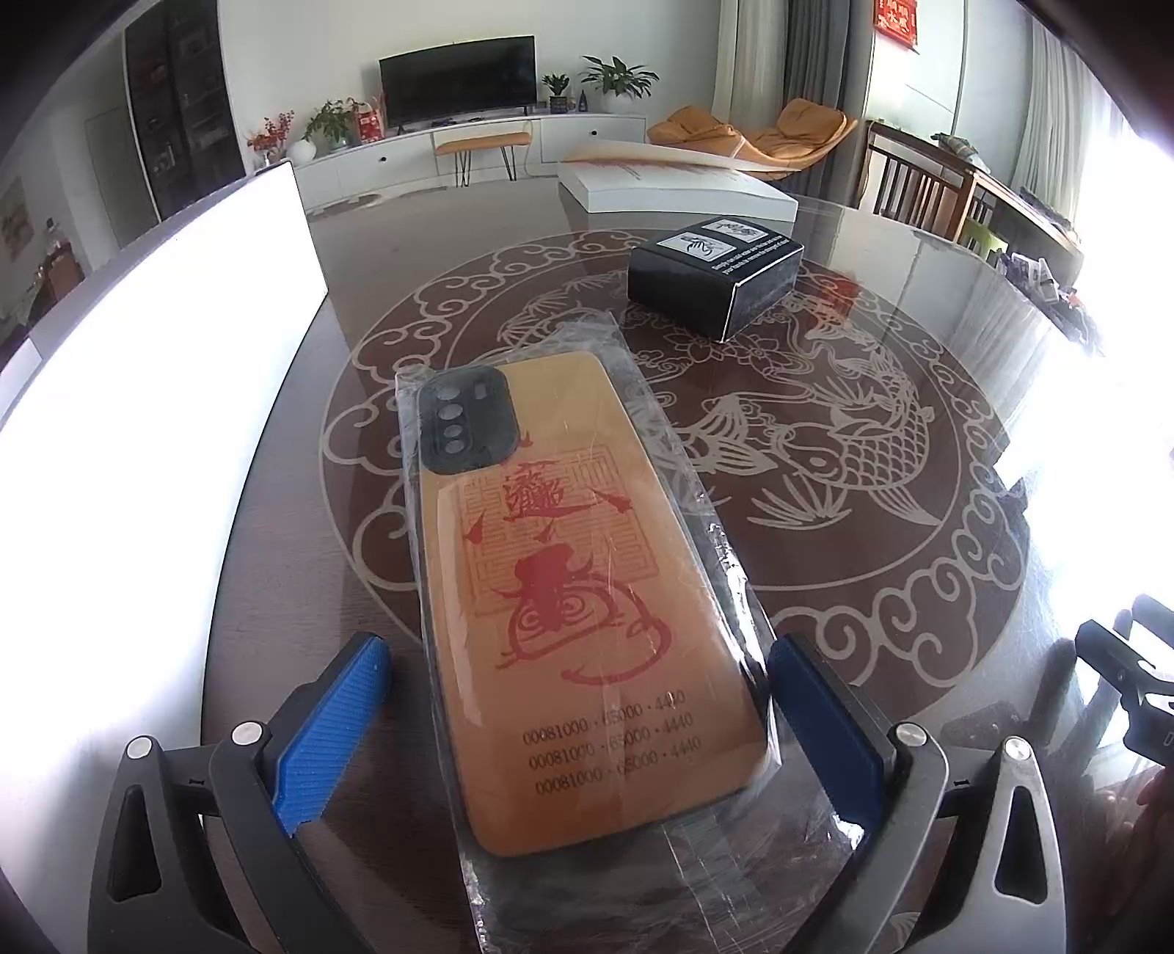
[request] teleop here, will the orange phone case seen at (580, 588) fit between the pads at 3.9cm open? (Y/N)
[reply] N
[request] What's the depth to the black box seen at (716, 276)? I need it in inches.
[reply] approximately 6.9in
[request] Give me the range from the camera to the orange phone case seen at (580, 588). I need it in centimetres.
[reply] approximately 10.6cm
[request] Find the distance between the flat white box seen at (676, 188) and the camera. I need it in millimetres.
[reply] approximately 302mm
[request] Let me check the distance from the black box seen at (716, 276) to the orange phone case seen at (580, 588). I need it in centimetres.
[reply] approximately 15.2cm
